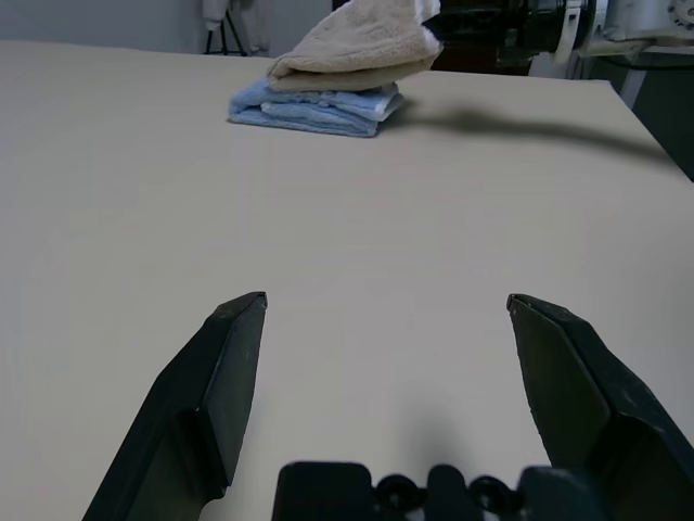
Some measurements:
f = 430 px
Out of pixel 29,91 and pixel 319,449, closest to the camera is pixel 319,449.
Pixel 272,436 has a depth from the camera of 6.8 inches.
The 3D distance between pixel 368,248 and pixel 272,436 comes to 5.7 inches.
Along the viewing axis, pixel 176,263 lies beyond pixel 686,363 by 2.7 inches.
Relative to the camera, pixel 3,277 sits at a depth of 10.4 inches.
